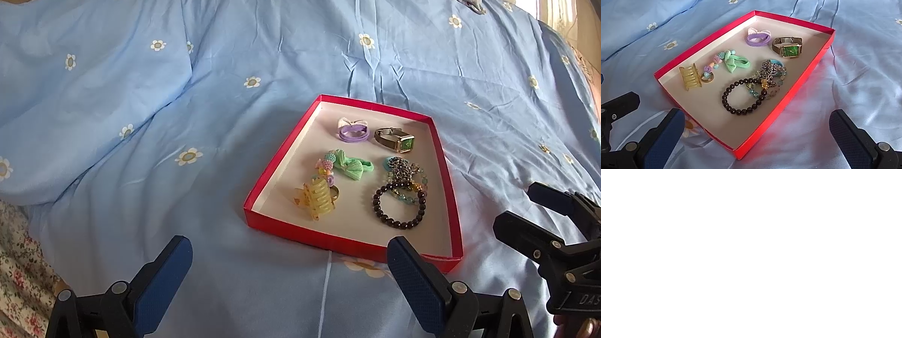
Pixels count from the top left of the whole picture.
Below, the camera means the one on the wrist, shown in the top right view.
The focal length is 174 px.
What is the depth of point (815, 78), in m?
0.250
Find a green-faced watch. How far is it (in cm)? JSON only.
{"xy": [787, 48], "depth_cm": 29.4}
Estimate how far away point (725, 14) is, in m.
0.550
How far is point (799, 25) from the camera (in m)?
0.367
